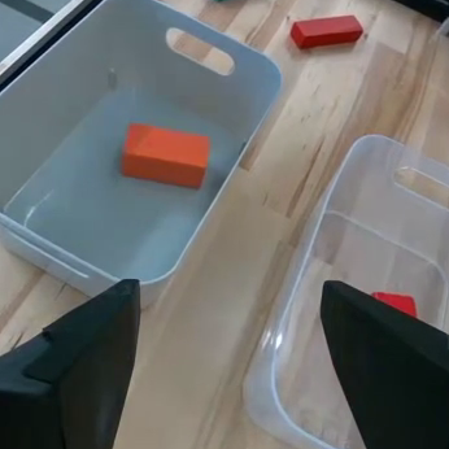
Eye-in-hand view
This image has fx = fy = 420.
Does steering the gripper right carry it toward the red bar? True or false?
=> True
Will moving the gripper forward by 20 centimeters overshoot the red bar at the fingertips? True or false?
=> False
